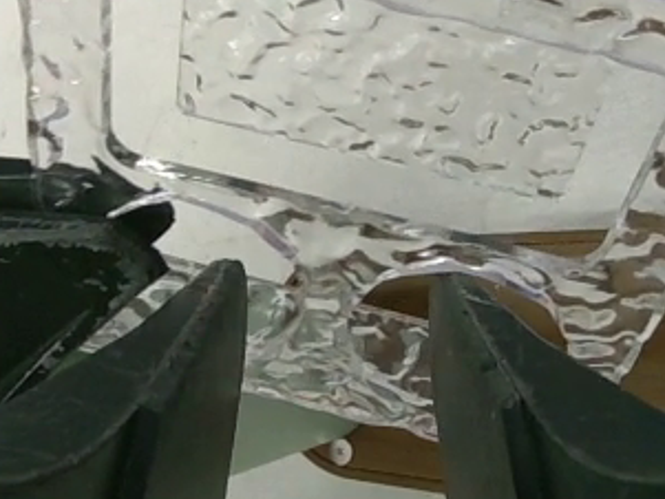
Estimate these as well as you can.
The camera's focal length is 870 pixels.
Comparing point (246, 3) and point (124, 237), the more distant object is point (124, 237).
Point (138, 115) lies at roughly 12.4 centimetres from the camera.
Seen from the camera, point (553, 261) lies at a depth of 12.8 centimetres.
